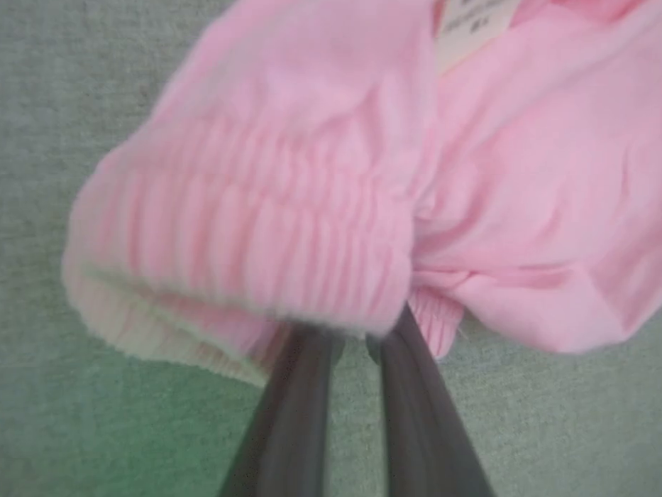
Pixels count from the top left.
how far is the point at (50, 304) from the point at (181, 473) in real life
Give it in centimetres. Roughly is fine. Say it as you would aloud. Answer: five centimetres
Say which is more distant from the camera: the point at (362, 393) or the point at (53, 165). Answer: the point at (362, 393)
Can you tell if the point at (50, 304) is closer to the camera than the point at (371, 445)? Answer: yep
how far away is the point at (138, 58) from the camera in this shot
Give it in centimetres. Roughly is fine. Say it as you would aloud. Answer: nine centimetres
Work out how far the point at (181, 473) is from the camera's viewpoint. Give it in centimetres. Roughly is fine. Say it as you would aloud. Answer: nine centimetres
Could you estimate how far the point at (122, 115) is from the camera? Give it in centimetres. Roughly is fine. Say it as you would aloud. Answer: nine centimetres
